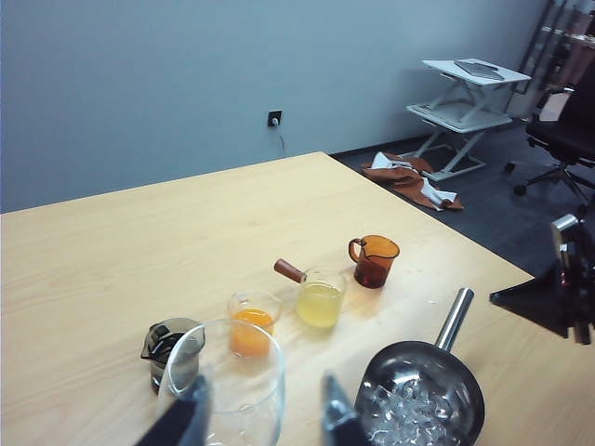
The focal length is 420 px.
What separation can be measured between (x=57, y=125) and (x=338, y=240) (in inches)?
57.28

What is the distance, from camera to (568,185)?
3176 millimetres

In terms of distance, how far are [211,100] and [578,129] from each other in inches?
101.90

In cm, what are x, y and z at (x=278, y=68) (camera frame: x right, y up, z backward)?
(-14.4, 83.3, -225.9)

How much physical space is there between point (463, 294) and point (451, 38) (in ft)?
10.099

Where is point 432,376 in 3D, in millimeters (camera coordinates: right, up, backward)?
(128, -154, -428)

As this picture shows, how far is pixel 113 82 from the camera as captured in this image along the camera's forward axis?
1.725 meters

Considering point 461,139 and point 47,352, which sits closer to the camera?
point 47,352

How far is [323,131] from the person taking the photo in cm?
278.2

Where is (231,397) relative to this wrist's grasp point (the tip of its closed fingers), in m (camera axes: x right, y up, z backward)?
(-0.068, -0.145, -0.351)

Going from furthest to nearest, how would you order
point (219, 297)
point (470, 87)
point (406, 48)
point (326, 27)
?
point (470, 87) > point (406, 48) > point (326, 27) > point (219, 297)

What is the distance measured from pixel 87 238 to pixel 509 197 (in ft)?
9.591

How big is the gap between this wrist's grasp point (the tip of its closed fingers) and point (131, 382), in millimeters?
405

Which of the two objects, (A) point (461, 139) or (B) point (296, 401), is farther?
(A) point (461, 139)

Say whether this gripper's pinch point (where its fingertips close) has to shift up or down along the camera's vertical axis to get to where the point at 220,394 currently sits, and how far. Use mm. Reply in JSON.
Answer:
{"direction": "down", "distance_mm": 142}

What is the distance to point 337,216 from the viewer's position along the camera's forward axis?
31.39 inches

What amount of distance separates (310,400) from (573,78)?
14.711 ft

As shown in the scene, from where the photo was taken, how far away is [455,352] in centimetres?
55.4

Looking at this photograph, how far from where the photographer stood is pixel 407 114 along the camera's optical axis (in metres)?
3.285

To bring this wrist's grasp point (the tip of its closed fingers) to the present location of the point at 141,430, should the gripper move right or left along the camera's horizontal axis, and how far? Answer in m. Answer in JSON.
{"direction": "left", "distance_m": 0.145}

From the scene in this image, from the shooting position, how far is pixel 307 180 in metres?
0.906

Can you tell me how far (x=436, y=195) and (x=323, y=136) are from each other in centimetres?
82.8

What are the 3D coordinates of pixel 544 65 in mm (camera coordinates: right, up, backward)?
(2250, 1497, -3994)

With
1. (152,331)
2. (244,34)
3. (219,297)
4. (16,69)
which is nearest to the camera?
(152,331)

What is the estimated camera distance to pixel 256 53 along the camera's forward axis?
6.947 ft

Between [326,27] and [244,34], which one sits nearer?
[244,34]

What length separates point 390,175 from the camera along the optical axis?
9.244 ft
